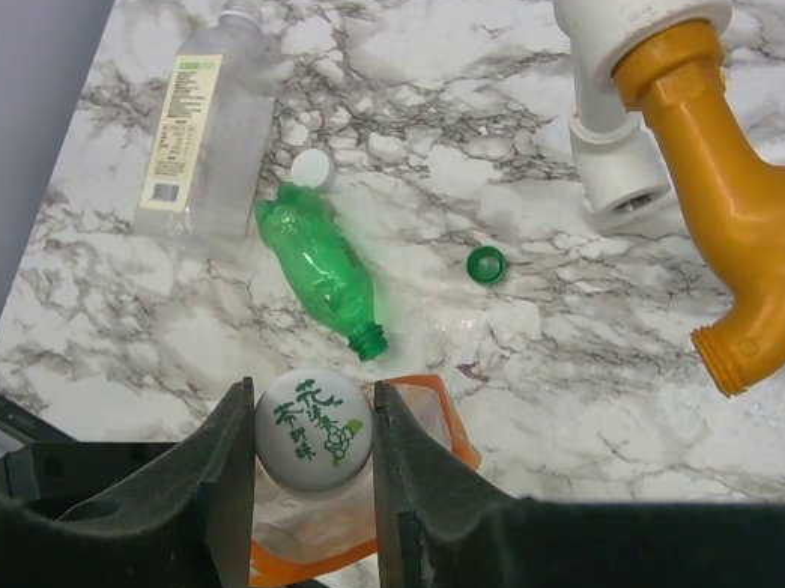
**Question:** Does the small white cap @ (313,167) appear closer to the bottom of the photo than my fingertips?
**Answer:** Nope

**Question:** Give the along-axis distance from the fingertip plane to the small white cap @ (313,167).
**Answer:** Around 36.8 cm

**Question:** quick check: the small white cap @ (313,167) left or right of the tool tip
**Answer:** Left

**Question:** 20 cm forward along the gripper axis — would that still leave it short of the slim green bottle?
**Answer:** Yep

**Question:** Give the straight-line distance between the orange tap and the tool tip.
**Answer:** Around 11.9 cm

